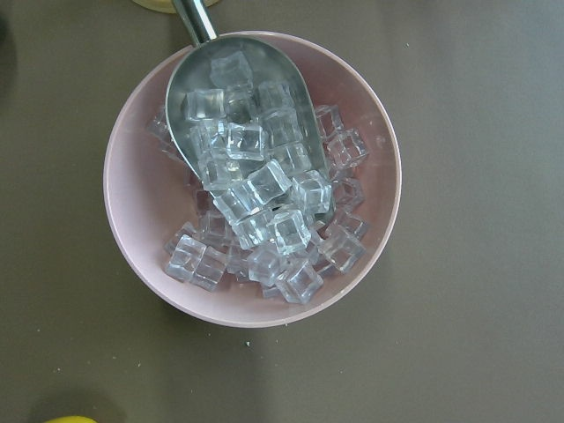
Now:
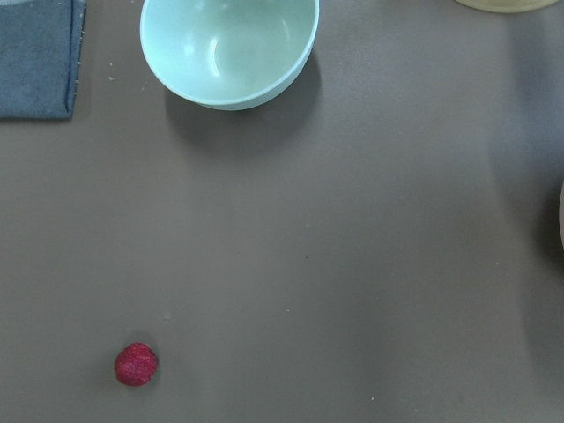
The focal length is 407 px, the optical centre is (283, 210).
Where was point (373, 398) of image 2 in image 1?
[39, 330]
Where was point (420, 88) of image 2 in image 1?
[96, 74]
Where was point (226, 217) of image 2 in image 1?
out of view
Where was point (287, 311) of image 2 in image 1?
out of view
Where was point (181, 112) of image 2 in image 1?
out of view
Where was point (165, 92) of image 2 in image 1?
out of view
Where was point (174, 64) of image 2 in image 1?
out of view
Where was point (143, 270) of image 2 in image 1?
out of view
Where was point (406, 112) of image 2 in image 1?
[83, 94]
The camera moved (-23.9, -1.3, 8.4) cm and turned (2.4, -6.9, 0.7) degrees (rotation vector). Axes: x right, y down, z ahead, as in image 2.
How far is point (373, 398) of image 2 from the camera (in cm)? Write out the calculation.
Match in image 1: (39, 330)
Lens distortion: small
With the camera's turn undone = (39, 330) rotated by (-2.4, 6.9, -0.7) degrees = (100, 343)
Parallax in x = 100 - 373 = -273 px
Pixels from centre = 100 - 283 = -183 px
Depth = (focal length · move right - pixels from centre · move ahead) / parallax = (407 · (-23.9) - (-183) · 8.4) / (-273) = (-9727.3 - (-1537.2)) / (-273) = -8190.1 / (-273) = 30.0 cm
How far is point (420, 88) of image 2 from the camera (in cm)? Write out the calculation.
Match in image 1: (96, 74)
Lens distortion: small
With the camera's turn undone = (96, 74) rotated by (-2.4, 6.9, -0.7) degrees = (153, 100)
Parallax in x = 153 - 420 = -267 px
Pixels from centre = 153 - 283 = -130 px
Depth = (focal length · move right - pixels from centre · move ahead) / parallax = (407 · (-23.9) - (-130) · 8.4) / (-267) = (-9727.3 - (-1092)) / (-267) = -8635.3 / (-267) = 32.3 cm
